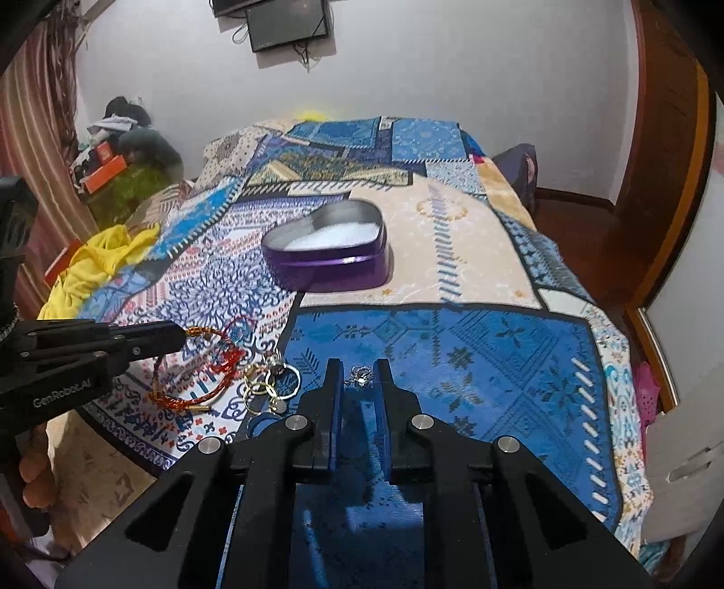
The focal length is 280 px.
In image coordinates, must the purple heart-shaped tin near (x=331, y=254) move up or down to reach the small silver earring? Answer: down
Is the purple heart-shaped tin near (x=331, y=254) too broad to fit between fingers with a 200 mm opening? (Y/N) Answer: N
